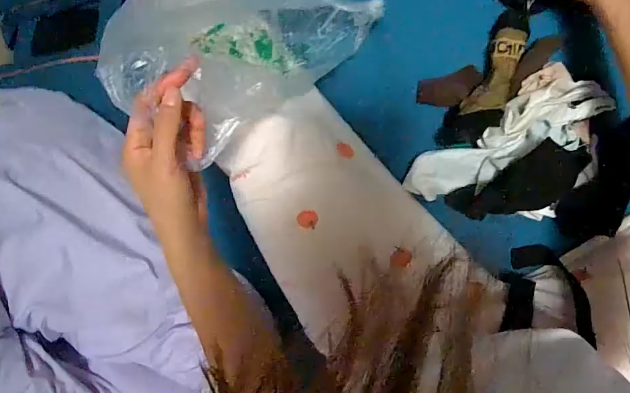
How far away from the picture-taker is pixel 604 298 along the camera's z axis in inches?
15.31

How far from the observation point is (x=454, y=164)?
0.48 metres

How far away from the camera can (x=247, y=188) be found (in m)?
0.46

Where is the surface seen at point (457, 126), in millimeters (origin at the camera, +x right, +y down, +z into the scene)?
(170, -84, 469)

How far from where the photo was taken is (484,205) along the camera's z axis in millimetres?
461

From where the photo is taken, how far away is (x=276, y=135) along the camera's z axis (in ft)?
1.43

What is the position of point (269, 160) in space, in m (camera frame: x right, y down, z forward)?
(-0.049, -0.037, 0.440)

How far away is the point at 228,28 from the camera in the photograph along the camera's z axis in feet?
1.58

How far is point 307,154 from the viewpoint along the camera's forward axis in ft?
1.49

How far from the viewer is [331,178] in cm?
45.4

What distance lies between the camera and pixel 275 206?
44.6 centimetres
